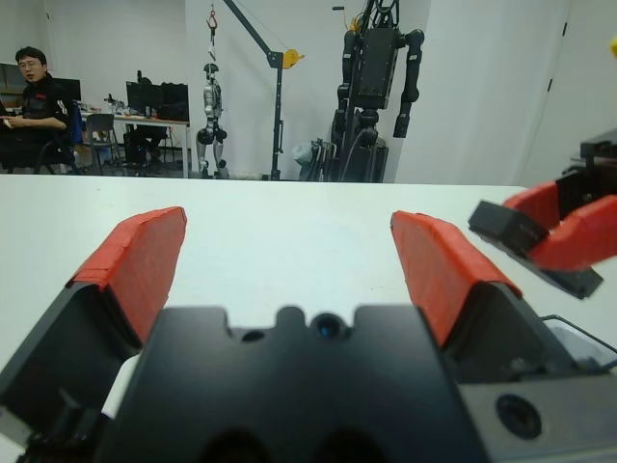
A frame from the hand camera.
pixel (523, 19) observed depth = 217cm
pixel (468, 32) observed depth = 219cm
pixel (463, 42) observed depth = 221cm
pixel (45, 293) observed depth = 24cm
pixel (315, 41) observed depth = 262cm
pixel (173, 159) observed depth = 313cm
